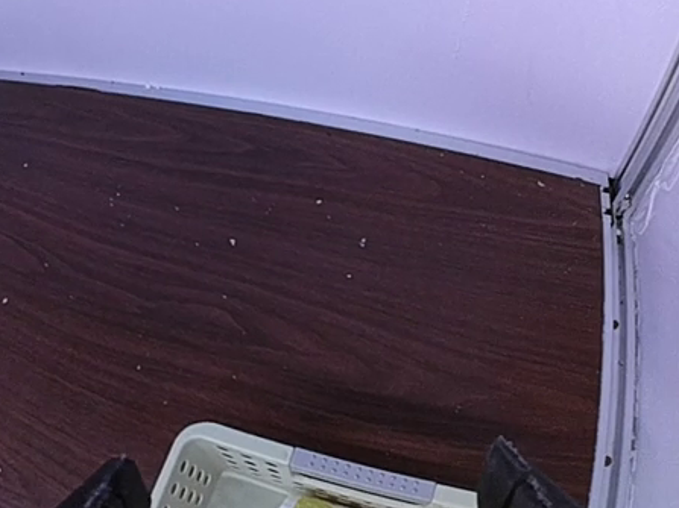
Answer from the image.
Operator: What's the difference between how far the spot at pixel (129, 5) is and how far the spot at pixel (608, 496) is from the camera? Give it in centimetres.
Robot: 16.1
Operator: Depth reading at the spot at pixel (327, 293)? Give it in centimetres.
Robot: 41.6
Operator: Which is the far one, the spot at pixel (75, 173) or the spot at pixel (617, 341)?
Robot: spot at pixel (75, 173)
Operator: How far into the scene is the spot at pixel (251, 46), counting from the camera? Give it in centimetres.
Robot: 50.1
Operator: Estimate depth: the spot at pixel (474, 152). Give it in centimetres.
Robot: 50.3
